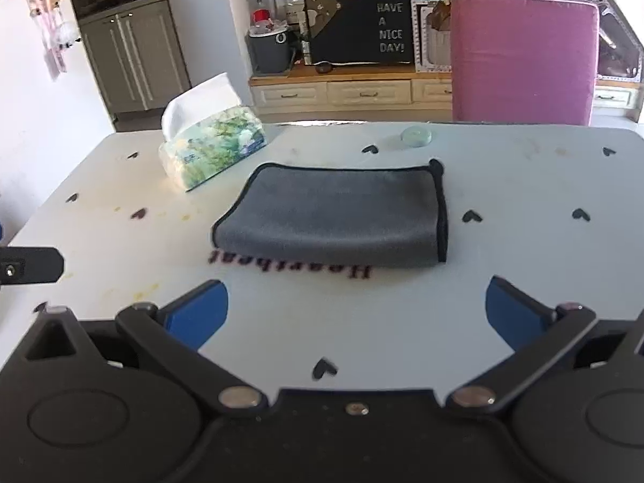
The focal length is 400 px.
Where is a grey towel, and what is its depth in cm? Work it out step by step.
Pixel: (385, 217)
Endpoints: (221, 217), (446, 213)
Span in pixels = √((446 − 221)² + (217 − 213)²) = 225 px
Real span ≈ 30.7 cm
Depth = focal length × real span ÷ span in pixels = 400 × 30.7 ÷ 225 = 54.6 cm
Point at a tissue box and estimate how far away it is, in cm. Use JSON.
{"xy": [228, 135], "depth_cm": 65.7}
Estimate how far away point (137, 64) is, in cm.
243.2
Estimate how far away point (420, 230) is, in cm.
47.5
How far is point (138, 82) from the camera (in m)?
2.522
